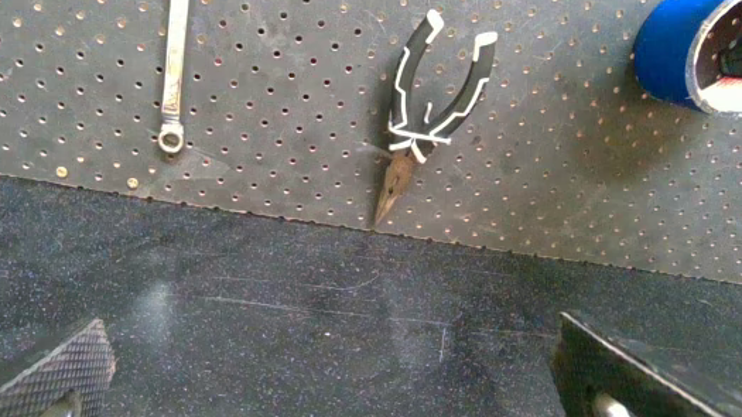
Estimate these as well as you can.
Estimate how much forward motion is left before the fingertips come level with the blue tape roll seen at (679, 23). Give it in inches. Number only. 10.3
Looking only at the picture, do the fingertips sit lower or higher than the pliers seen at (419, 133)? Lower
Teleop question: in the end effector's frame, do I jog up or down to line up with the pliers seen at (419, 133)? down
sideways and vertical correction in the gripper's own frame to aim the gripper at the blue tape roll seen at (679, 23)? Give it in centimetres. right: 22.4 and up: 2.9
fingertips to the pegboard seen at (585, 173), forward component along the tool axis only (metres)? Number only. 0.281
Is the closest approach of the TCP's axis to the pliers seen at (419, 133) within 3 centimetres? No
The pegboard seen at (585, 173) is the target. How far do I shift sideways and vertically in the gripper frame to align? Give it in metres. right: 0.203 and down: 0.093
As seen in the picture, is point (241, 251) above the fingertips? Yes
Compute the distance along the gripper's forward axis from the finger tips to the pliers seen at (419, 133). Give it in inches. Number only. 10.3
